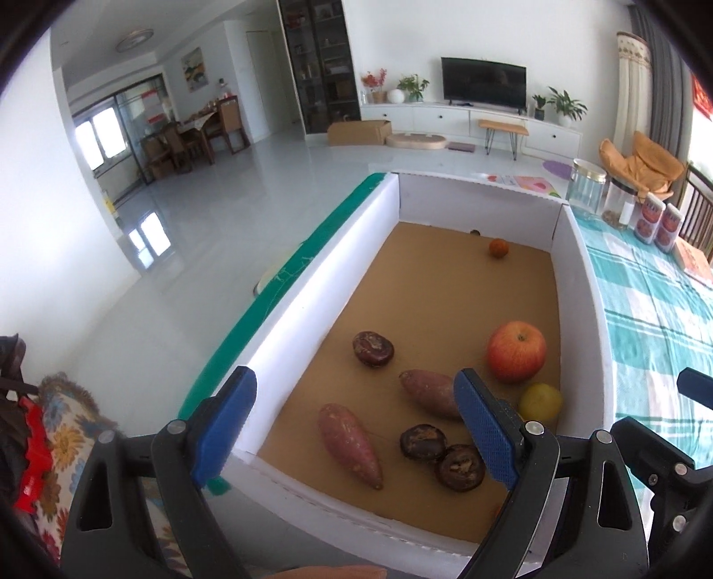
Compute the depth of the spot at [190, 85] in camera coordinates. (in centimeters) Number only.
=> 295.5
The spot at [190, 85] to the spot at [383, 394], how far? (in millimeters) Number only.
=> 5250
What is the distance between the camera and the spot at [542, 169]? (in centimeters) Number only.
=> 182.4
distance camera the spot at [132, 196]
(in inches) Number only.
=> 133.5
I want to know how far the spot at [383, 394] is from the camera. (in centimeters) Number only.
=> 27.1
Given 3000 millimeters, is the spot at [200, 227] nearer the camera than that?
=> Yes
